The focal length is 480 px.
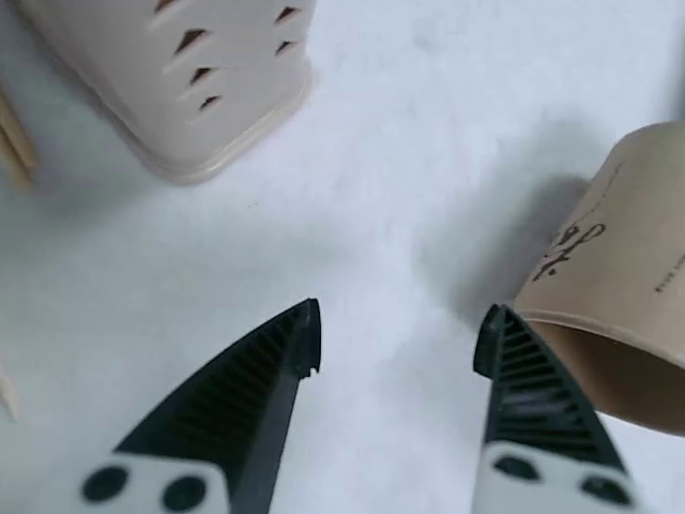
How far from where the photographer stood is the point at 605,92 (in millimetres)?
201

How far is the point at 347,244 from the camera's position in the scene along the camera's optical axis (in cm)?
17.8

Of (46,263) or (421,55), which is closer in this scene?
(46,263)

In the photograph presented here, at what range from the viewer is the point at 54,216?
16.7cm

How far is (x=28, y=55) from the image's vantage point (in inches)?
6.81

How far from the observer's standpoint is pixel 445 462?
17.2 cm

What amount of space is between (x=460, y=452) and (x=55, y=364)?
0.467ft

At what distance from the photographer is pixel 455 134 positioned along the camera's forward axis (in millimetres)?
190

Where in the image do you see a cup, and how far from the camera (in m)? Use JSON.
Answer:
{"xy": [621, 311], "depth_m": 0.121}

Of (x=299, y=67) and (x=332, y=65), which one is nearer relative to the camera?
(x=299, y=67)

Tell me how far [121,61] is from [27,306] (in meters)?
0.106

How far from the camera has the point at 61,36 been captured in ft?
0.300

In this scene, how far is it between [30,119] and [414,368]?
0.534ft

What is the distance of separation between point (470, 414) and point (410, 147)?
0.102m

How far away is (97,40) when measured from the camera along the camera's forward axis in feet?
0.289

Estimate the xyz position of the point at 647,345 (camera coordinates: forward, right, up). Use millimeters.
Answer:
(116, 70, -21)

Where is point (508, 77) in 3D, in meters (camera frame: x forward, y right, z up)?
(0.196, 0.063, 0.073)
